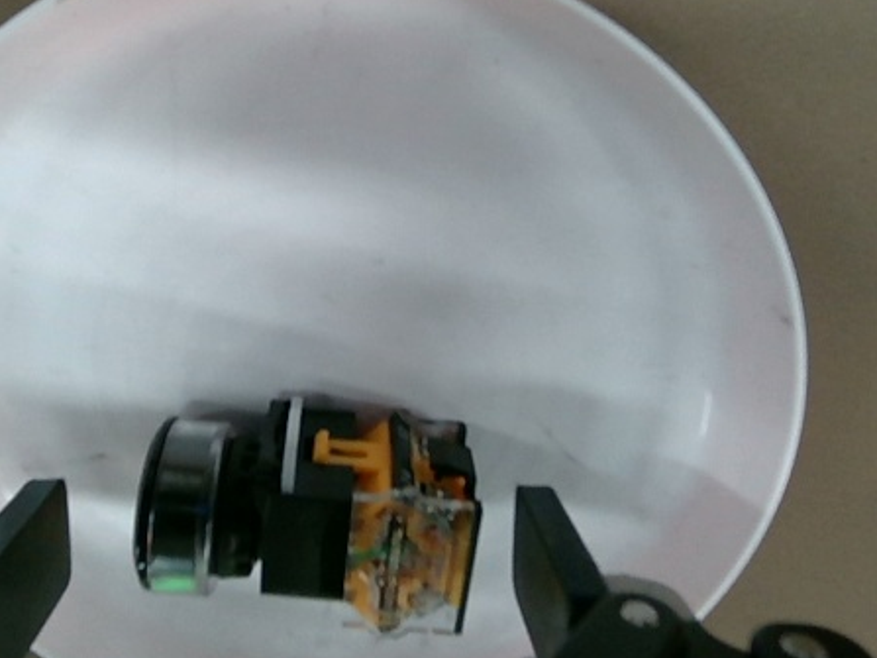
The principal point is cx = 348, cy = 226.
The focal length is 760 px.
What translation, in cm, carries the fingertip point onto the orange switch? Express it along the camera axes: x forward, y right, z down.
(-1.9, 0.4, -0.3)

